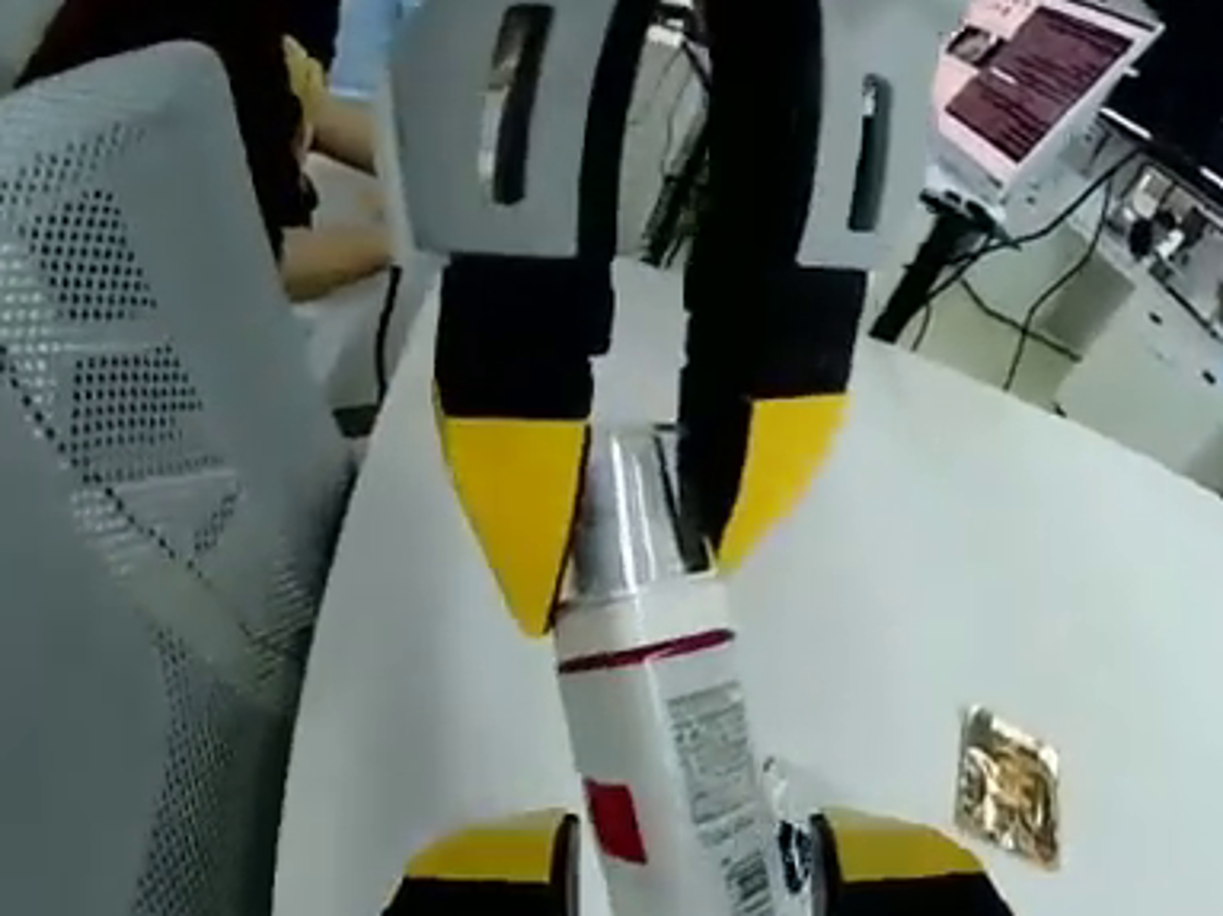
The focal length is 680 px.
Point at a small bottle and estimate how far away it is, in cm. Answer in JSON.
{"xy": [684, 821], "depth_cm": 10.4}
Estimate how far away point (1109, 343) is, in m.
2.44
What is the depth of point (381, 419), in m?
0.26
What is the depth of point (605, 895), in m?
0.17
